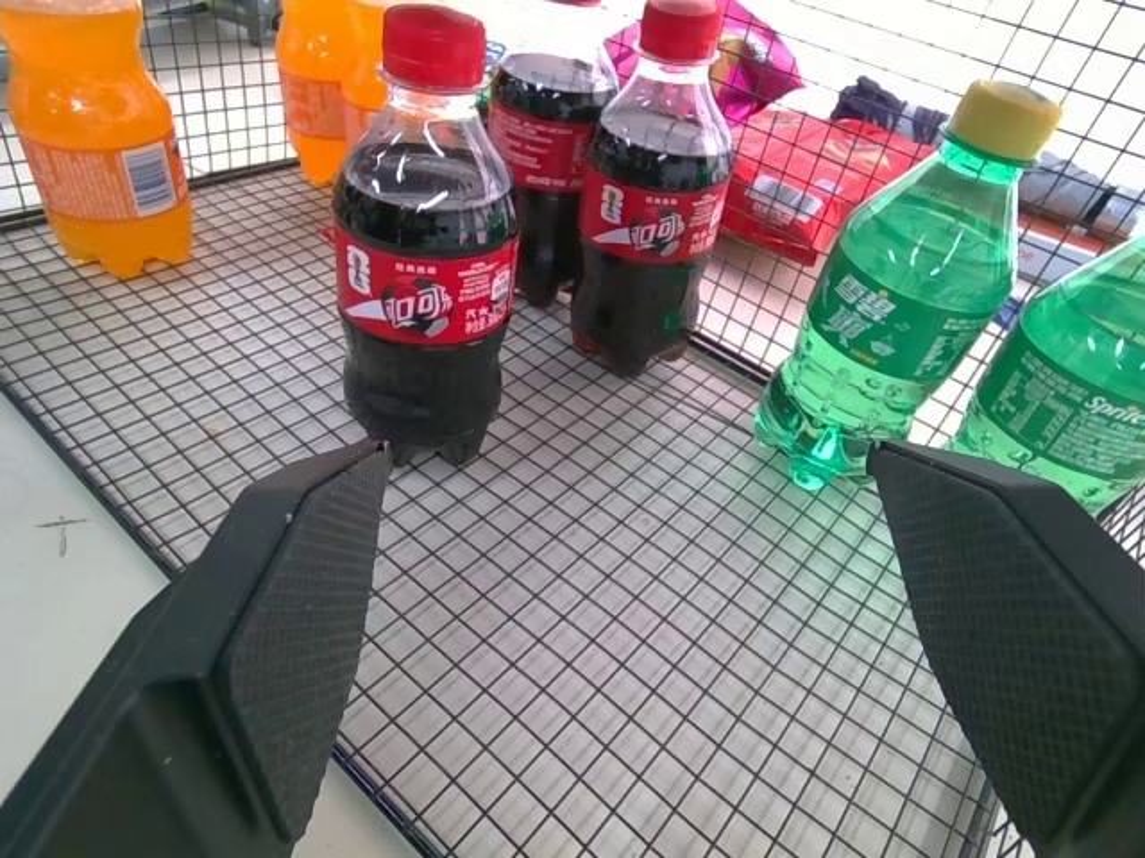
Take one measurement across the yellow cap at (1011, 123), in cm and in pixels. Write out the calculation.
True span ≈ 2.8 cm
Endpoints: (961, 98), (1045, 140)
Span in the image = √((1045 − 961)² + (140 − 98)²) = 94 px
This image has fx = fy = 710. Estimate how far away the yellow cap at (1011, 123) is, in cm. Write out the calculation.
Depth = focal length × true span / span in the image = 710 × 2.8 / 94 = 21.1 cm
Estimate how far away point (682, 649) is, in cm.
24.3
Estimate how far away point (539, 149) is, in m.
0.32
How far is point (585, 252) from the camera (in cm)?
32.1
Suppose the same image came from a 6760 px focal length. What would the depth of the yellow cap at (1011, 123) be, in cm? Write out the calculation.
Depth = focal length × true span / span in the image = 6760 × 2.8 / 94 = 201.4 cm
